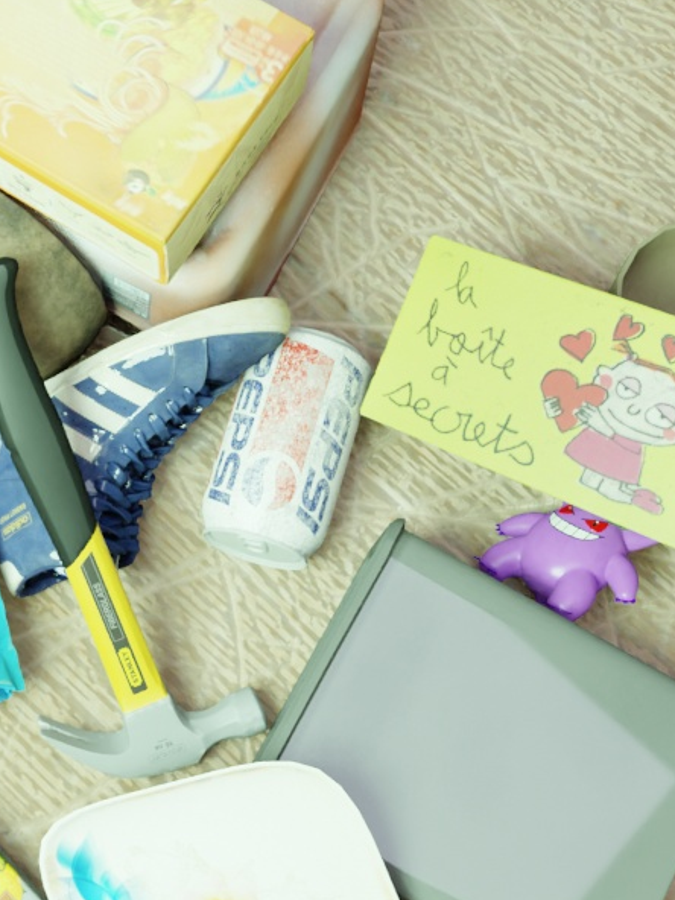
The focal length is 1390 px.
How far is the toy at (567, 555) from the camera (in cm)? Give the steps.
Edge pixels: (496, 530), (638, 589)
True size ~ 9.3 cm
Apparent size = sqrt((638 - 496)**2 + (589 - 530)**2) = 154 px
Distance = focal length * true size / apparent size = 1390 * 9.3 / 154 = 83.9 cm
